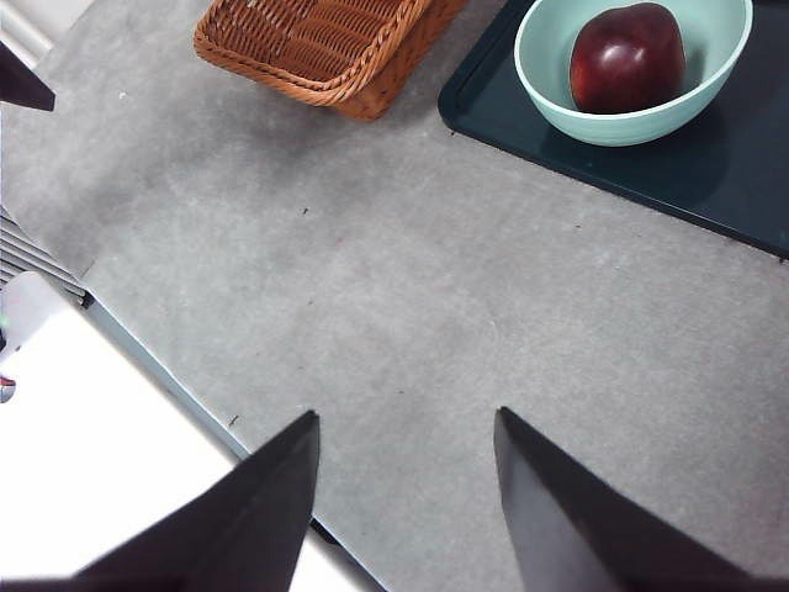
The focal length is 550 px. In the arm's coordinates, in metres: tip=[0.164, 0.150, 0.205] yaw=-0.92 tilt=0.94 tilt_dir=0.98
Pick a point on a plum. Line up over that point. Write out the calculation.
Plum: pixel (628, 58)
Where the gripper would land: (554, 522)
Offset right in the picture: about 0.076 m
Offset up in the picture: about 0.216 m
Picture right, in the arm's axes = (cos(yaw), sin(yaw)) = (cos(-0.92), sin(-0.92)) = (0.606, -0.796)
Picture up, in the arm's axes = (-sin(yaw), cos(yaw)) = (0.796, 0.606)
Move = offset right * picture right + offset up * picture up = 0.076 * (0.606, -0.796) + 0.216 * (0.796, 0.606) = (0.218, 0.070) m
New position = tip + move = (0.164, 0.150) + (0.218, 0.070) = (0.382, 0.220) m
Distance to move = sqrt(0.218^2 + 0.070^2) = 0.229 m
Already lined up (within 0.02 m)? 0.229 >= 0.02, so no
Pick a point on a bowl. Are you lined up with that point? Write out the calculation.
Bowl: pixel (543, 90)
Where the gripper would land: (554, 522)
Offset right in the picture: about 0.031 m
Offset up in the picture: about 0.232 m
Picture right, in the arm's axes = (cos(yaw), sin(yaw)) = (cos(-0.92), sin(-0.92)) = (0.606, -0.796)
Picture up, in the arm's axes = (-sin(yaw), cos(yaw)) = (0.796, 0.606)
Move = offset right * picture right + offset up * picture up = 0.031 * (0.606, -0.796) + 0.232 * (0.796, 0.606) = (0.203, 0.116) m
New position = tip + move = (0.164, 0.150) + (0.203, 0.116) = (0.367, 0.266) m
Distance to move = sqrt(0.203^2 + 0.116^2) = 0.234 m
Lined up (within 0.02 m)? 0.234 >= 0.02, so no
